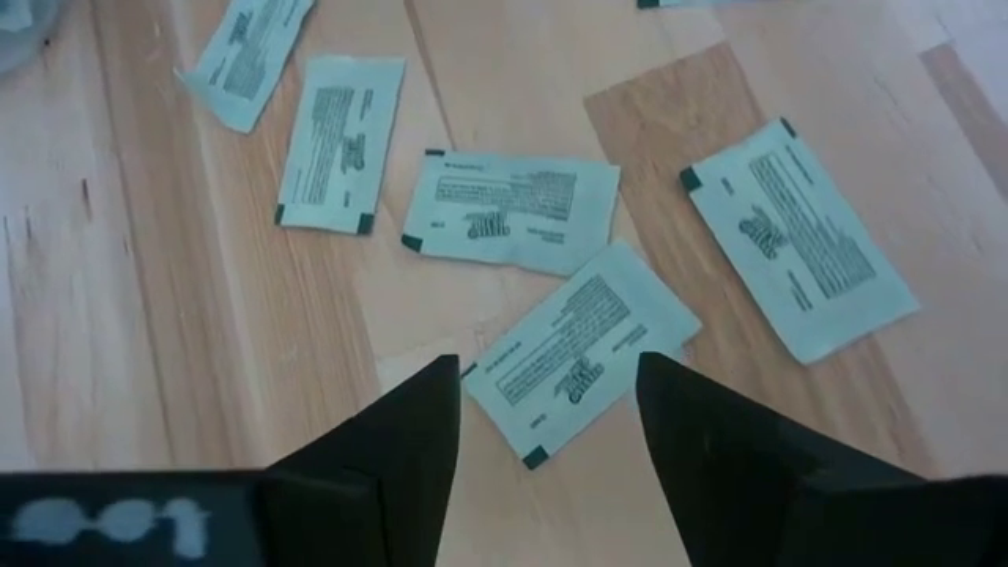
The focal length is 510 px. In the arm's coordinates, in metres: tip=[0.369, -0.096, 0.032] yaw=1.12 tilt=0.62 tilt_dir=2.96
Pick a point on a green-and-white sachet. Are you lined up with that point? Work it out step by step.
Green-and-white sachet: at (334, 172)
Where the gripper would land, going straight down: (567, 386)
Offset right in the image ≈ -0.075 m
Offset up in the image ≈ 0.070 m
Image right, in the arm's axes = (cos(yaw), sin(yaw)) = (cos(1.12), sin(1.12)) = (0.436, 0.900)
Image up, in the arm's axes = (-sin(yaw), cos(yaw)) = (-0.900, 0.436)
Move = offset right * image right + offset up * image up = -0.075 * (0.436, 0.900) + 0.070 * (-0.900, 0.436) = (-0.096, -0.037) m
Goal = tip + move = (0.369, -0.096) + (-0.096, -0.037) = (0.273, -0.133) m
Distance to move = sqrt((-0.096)^2 + (-0.037)^2) = 0.103 m
Lined up (within 0.02 m)? 0.103 >= 0.02, so no
